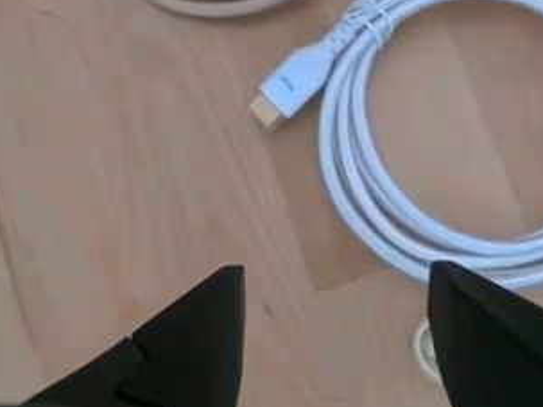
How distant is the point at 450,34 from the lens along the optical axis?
9.90 inches

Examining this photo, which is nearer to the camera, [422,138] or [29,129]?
[422,138]

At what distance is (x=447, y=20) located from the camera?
0.25m

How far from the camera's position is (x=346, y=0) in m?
0.26

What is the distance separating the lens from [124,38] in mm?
284

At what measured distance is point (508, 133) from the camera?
24.4 cm

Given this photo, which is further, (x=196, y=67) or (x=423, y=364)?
(x=196, y=67)

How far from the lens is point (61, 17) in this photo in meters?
0.29

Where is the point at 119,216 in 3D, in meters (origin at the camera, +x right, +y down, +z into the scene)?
(-0.073, 0.006, 0.277)

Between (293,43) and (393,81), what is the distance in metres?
0.05

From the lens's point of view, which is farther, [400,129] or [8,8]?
[8,8]

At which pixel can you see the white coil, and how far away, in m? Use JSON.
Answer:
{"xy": [500, 103], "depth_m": 0.245}

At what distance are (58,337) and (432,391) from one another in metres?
0.17

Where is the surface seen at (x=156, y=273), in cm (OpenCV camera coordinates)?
(-5.3, 3.2, 27.2)

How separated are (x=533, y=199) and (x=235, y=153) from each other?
0.429 ft

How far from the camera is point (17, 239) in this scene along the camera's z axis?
0.945 feet

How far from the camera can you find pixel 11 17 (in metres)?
0.30

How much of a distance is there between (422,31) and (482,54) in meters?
0.03
